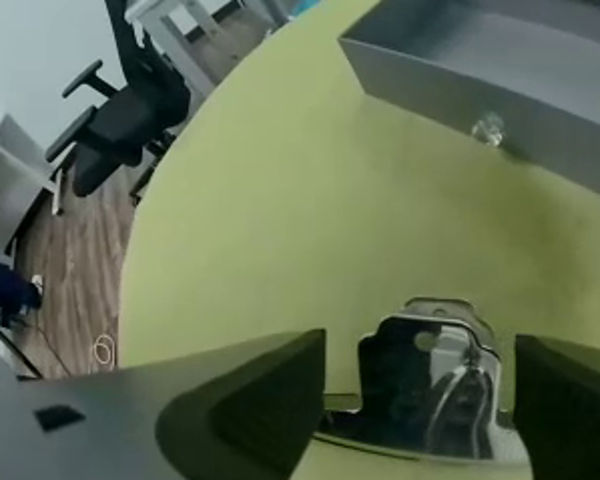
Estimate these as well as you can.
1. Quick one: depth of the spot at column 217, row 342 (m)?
About 0.246 m
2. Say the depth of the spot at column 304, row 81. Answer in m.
About 0.303 m
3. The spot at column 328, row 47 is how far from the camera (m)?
About 0.307 m
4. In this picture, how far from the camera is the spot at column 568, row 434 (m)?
About 0.051 m
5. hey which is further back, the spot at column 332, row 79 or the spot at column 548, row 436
The spot at column 332, row 79
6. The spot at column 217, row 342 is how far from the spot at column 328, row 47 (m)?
About 0.314 m
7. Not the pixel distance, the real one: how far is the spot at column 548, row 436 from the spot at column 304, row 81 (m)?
About 0.339 m
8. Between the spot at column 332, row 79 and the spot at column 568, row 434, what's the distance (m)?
About 0.318 m
